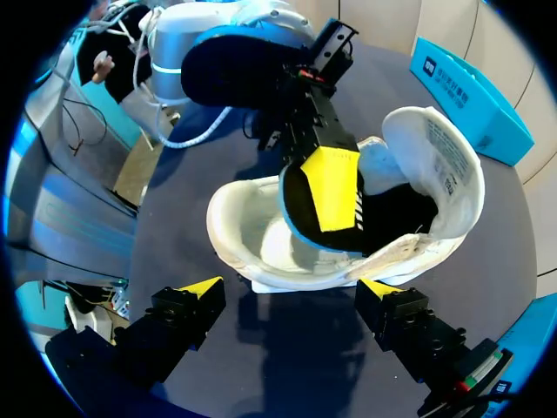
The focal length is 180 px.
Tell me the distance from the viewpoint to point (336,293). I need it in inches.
7.1

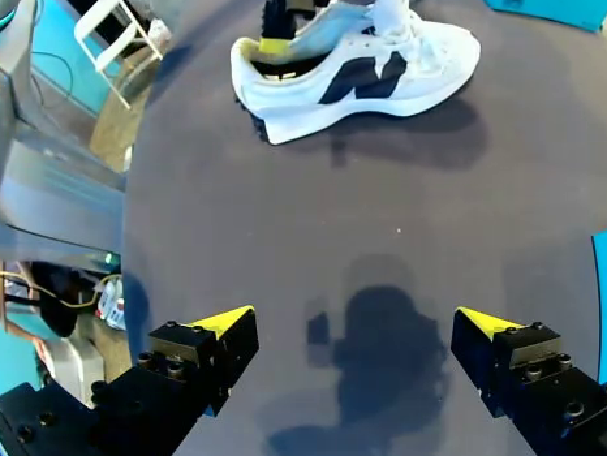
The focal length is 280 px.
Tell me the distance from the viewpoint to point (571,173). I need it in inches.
8.2

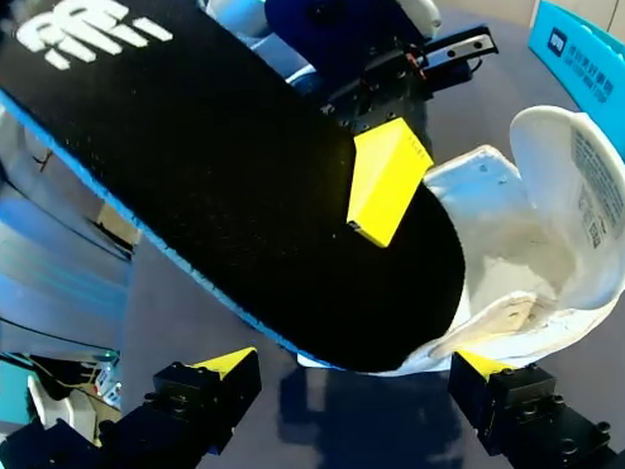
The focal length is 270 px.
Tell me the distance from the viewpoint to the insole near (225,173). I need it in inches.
2.4

